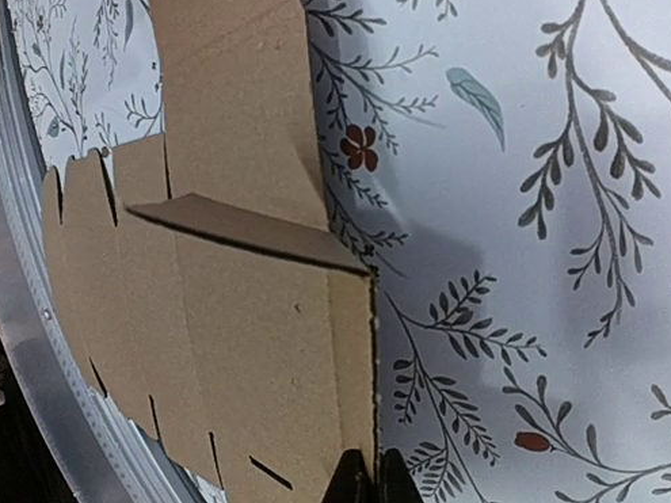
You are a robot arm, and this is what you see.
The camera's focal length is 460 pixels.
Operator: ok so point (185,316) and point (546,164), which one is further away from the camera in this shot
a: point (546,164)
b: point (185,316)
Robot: b: point (185,316)
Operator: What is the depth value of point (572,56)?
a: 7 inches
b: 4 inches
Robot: b: 4 inches
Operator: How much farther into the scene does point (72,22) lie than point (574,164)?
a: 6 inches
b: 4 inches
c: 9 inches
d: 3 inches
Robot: a: 6 inches
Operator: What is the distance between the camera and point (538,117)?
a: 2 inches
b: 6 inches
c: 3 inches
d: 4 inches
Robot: d: 4 inches
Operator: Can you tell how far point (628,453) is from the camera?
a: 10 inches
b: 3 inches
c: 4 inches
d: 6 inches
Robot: c: 4 inches
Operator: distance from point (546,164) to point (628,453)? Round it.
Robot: 3 inches
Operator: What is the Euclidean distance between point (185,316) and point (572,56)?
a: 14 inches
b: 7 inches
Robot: b: 7 inches
